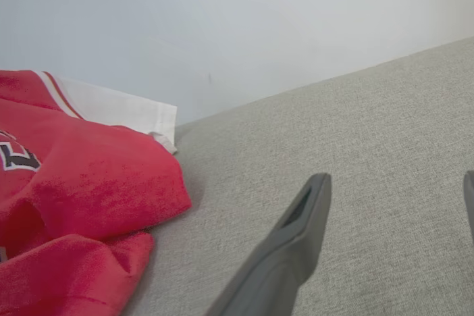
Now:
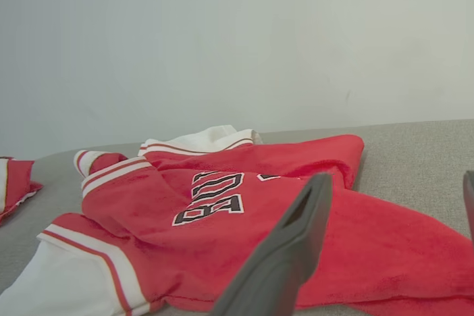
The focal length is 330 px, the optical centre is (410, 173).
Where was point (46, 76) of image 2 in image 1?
out of view
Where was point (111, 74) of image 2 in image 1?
out of view
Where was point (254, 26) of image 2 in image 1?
[58, 23]
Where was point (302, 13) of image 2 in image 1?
out of view
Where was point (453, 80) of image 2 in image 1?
[320, 37]
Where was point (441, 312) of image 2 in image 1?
out of view
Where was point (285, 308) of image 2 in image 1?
on the gripper
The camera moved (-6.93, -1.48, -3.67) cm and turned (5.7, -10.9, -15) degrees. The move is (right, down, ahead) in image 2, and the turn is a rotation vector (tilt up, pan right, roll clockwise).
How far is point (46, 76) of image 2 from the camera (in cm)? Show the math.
Same point in image 1: out of view, so can't triangulate
Depth by eye ≈ 68.0 cm
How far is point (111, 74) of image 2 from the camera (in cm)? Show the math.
Same point in image 1: out of view, so can't triangulate
Depth by eye ≈ 67.0 cm
